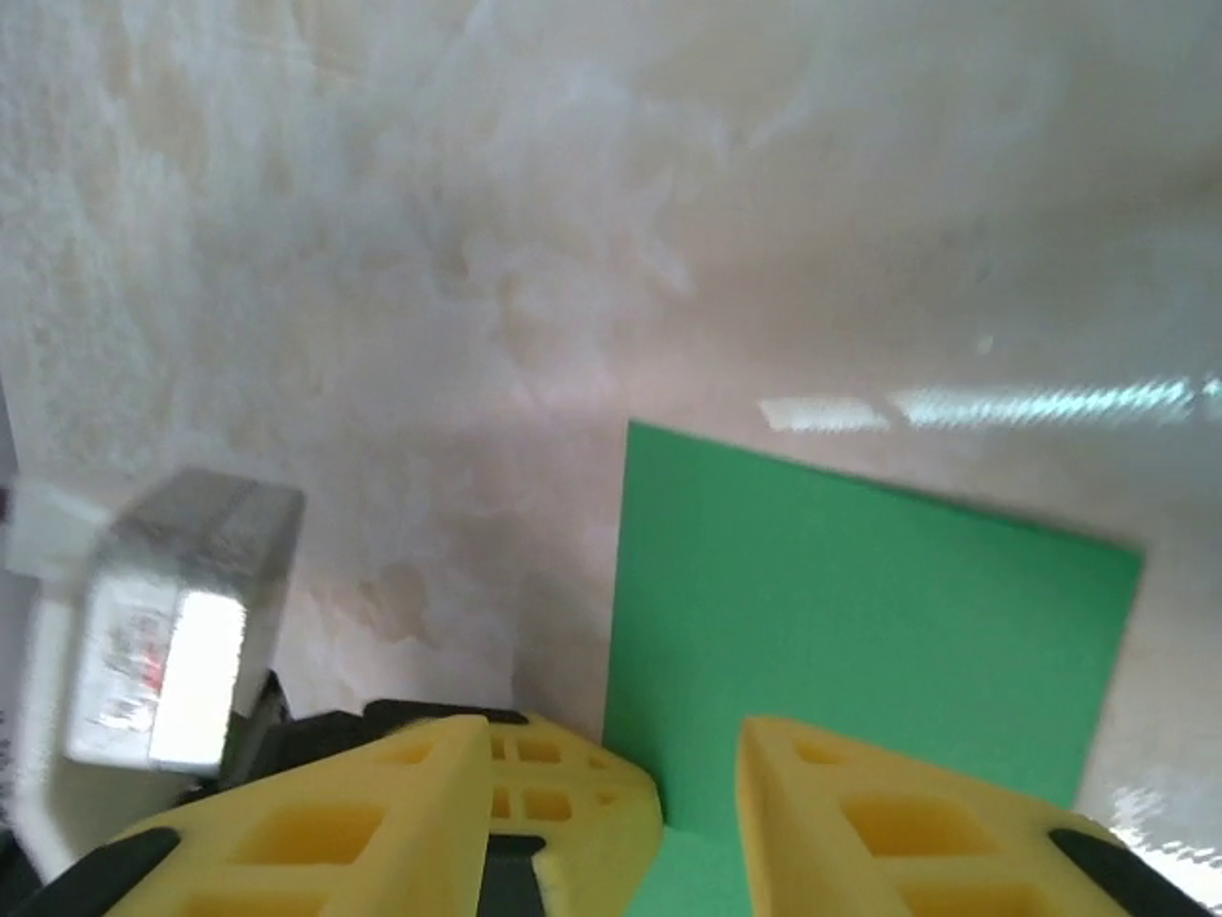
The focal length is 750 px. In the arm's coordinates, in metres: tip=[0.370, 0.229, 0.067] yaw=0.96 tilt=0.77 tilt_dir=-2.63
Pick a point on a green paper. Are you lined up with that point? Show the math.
Green paper: at (919, 625)
Spot straight below the gripper: (822, 625)
Gap right in the picture ~ 0.018 m
Gap up in the picture ~ 0.004 m
Picture right, in the arm's axes = (cos(yaw), sin(yaw)) = (cos(0.96), sin(0.96)) = (0.574, 0.819)
Picture up, in the arm's axes = (-sin(yaw), cos(yaw)) = (-0.819, 0.574)
Move = gap right * picture right + gap up * picture up = 0.018 * (0.574, 0.819) + 0.004 * (-0.819, 0.574) = (0.007, 0.017) m
New position = tip + move = (0.370, 0.229) + (0.007, 0.017) = (0.377, 0.246) m
Length of the move = sqrt(0.007**2 + 0.017**2) = 0.018 m
Lined up (within 0.02 m)? 0.018 < 0.02, so yes
